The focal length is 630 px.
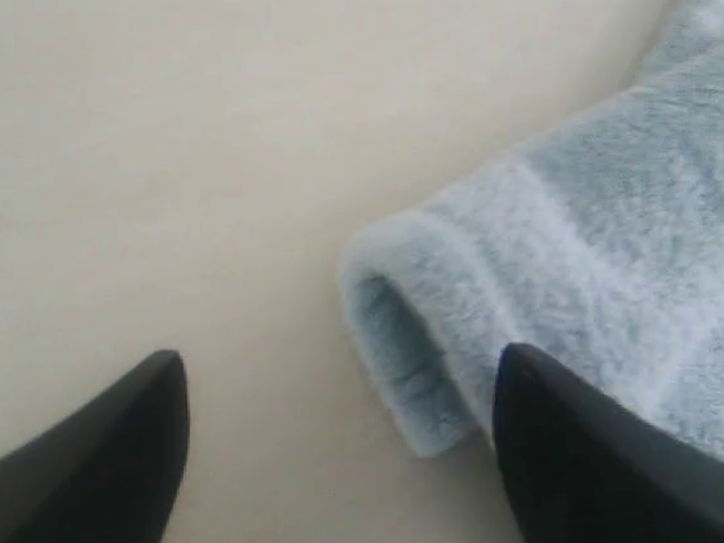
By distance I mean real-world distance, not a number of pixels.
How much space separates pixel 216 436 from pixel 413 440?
4.9cm

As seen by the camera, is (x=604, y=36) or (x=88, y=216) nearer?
(x=88, y=216)

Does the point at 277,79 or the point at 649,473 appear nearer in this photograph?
the point at 649,473

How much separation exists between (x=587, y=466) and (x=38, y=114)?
149 millimetres

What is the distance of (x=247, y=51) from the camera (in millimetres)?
176

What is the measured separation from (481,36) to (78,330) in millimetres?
146

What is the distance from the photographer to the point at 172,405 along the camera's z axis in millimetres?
106

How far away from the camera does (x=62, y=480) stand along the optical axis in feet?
0.232

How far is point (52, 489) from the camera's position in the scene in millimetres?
69

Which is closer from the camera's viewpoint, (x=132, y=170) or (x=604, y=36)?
(x=132, y=170)

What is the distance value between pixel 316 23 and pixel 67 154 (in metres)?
0.079

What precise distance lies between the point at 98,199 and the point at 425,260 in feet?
0.276

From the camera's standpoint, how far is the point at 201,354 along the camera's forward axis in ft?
0.515

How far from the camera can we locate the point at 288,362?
0.529 ft

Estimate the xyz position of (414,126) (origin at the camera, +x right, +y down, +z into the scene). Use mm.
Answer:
(15, -43, 186)

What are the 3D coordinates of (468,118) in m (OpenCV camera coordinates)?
(0.032, -0.046, 0.192)

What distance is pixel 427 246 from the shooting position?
13.9 centimetres

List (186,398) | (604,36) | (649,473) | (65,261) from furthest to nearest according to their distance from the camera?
1. (604,36)
2. (65,261)
3. (186,398)
4. (649,473)

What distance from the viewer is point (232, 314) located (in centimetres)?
16.0

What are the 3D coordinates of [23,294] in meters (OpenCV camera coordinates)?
(-0.080, 0.005, 0.150)

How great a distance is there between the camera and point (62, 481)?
7.0cm

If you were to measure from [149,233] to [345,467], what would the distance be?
77 mm

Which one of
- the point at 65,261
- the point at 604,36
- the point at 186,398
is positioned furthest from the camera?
the point at 604,36
